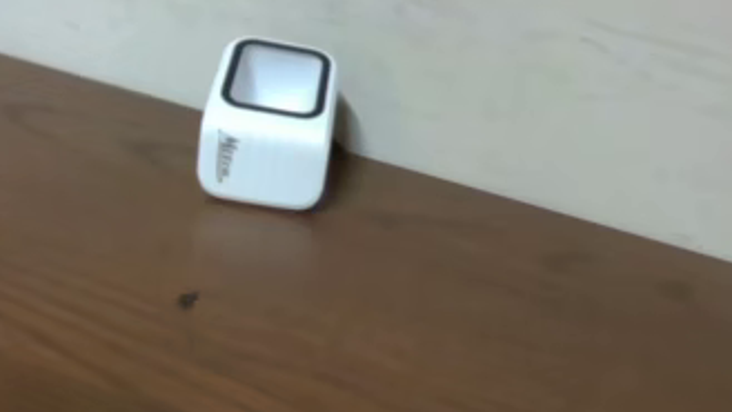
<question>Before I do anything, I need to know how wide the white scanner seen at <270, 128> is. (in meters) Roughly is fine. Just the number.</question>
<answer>0.09</answer>
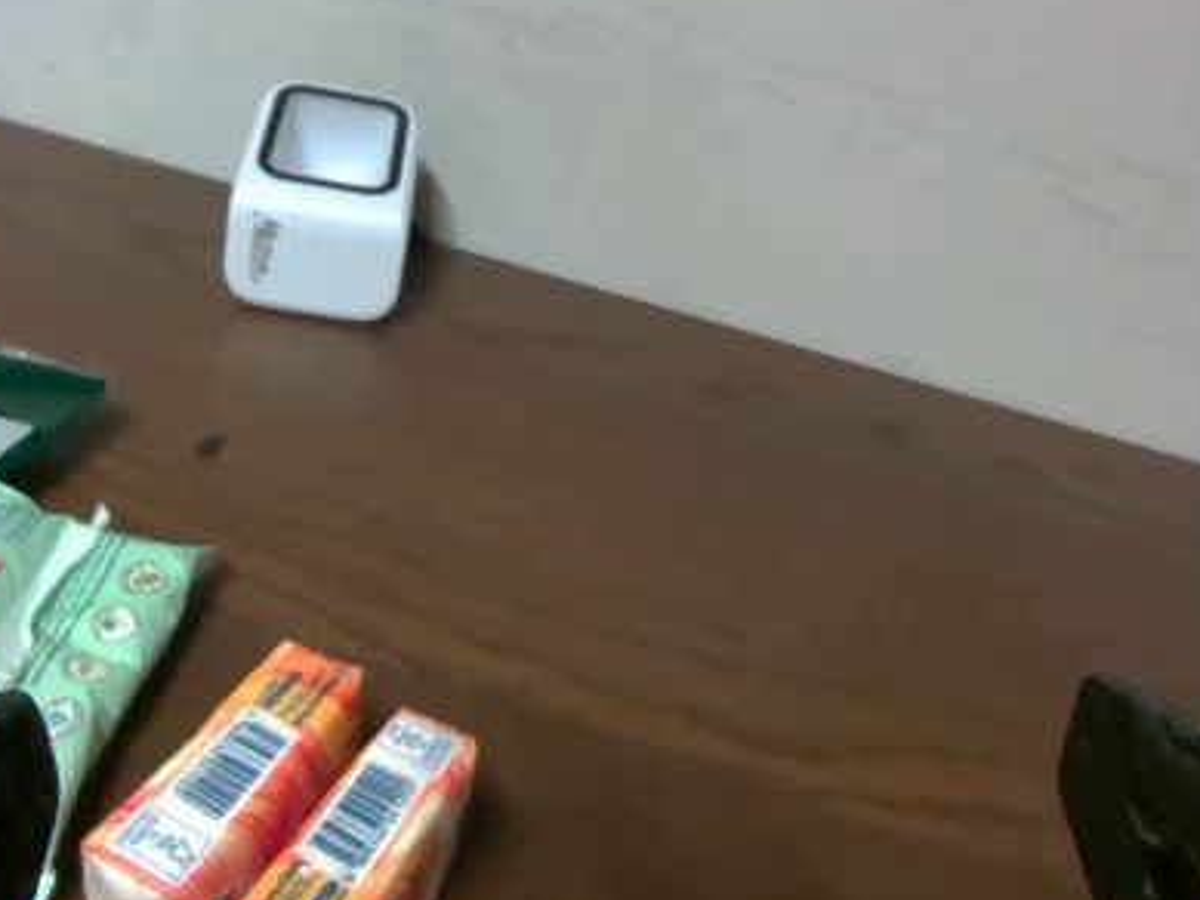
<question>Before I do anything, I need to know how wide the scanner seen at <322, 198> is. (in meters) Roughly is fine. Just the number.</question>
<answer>0.09</answer>
